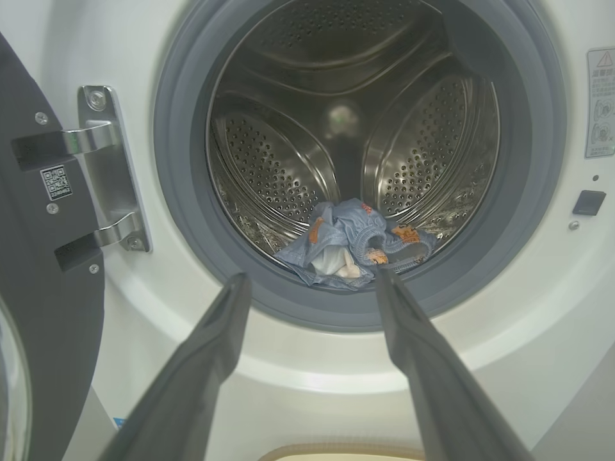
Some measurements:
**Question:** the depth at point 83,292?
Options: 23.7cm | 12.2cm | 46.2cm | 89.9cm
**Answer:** 23.7cm

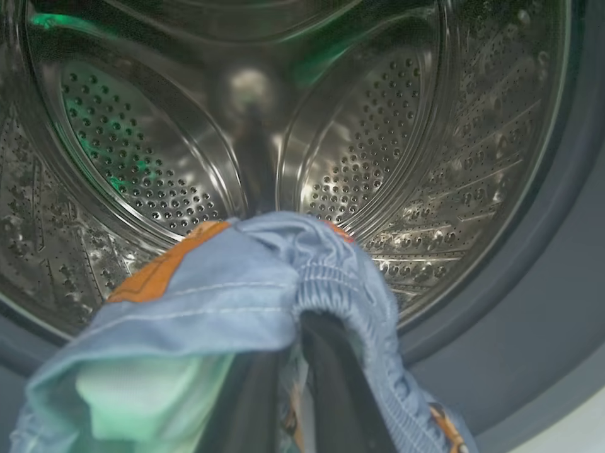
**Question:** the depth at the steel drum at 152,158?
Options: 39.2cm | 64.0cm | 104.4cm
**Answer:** 39.2cm

